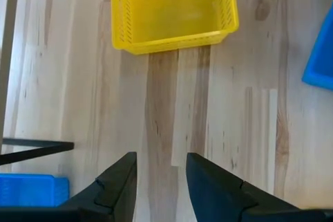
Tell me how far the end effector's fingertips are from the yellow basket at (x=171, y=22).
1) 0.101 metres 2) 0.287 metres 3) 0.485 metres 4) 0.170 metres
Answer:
2
